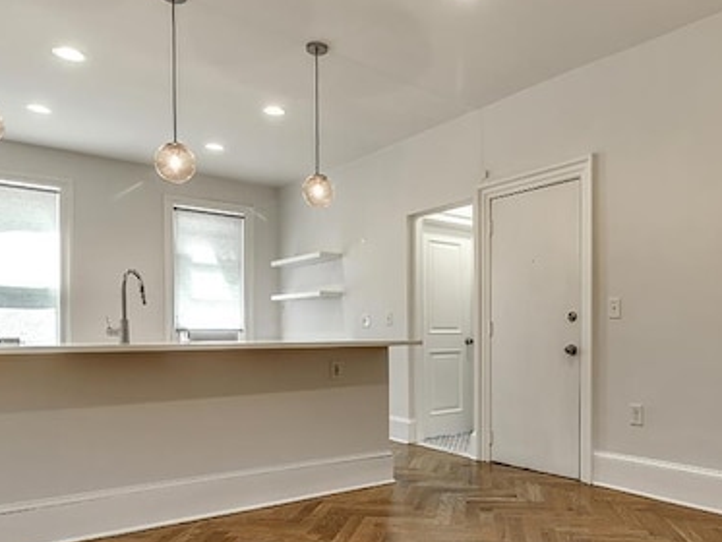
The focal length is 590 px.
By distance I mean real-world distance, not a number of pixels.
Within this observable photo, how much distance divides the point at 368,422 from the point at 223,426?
36.8 inches

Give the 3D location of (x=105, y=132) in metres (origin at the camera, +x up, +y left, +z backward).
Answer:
(1.14, 2.11, -5.53)

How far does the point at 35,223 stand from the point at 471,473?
460 cm

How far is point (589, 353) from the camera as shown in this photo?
3545mm

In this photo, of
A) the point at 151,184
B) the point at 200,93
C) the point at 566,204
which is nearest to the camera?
the point at 566,204

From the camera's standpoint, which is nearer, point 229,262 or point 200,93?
point 200,93

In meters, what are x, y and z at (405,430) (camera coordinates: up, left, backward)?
(-1.44, -0.41, -5.15)

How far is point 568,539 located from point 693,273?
1628 mm

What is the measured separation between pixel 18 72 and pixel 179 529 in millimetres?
3175

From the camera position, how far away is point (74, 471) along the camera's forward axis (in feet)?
9.77

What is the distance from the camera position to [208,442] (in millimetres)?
3294

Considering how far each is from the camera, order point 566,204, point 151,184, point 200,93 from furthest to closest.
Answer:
point 151,184 > point 200,93 > point 566,204

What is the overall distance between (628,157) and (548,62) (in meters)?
0.82

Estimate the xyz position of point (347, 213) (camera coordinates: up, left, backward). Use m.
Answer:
(0.55, 0.10, -6.05)

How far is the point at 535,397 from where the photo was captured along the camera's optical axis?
3.95 meters

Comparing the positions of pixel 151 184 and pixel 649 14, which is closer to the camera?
pixel 649 14

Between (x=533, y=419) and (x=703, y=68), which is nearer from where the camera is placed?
(x=703, y=68)

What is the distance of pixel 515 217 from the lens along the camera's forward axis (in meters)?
4.18

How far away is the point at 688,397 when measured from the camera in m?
3.02

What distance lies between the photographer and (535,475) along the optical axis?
3.78m

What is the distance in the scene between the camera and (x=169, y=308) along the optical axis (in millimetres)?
6493

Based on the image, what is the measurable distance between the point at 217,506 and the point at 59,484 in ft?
2.47

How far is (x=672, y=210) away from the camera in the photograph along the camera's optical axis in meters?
3.20
